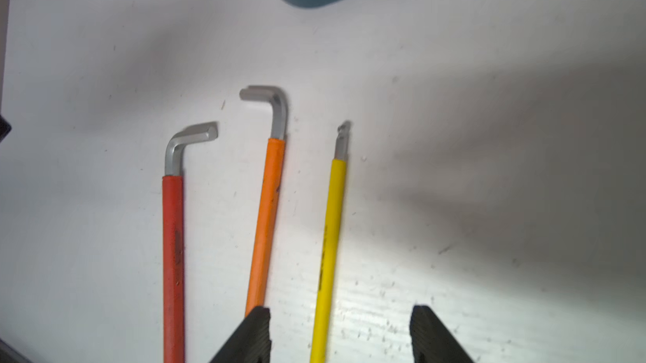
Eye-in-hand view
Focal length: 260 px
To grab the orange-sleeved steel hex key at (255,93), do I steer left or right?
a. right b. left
b

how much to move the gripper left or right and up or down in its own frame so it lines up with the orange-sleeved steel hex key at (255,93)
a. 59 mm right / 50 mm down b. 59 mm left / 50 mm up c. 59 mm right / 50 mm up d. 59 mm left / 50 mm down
b

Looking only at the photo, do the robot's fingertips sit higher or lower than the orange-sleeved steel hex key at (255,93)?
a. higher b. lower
b

